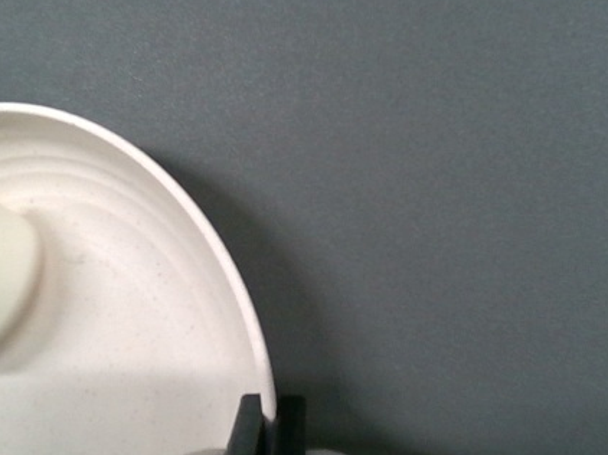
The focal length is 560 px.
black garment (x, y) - Not in this picture
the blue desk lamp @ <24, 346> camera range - Not in frame
pixel of the plate - <121, 411>
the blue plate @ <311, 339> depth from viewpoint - No blue plate visible
3D dist the surface at <476, 23> to the surface at <330, 208> - 7 cm
3D distance between the surface at <592, 179> and the surface at <59, 350> - 17 cm
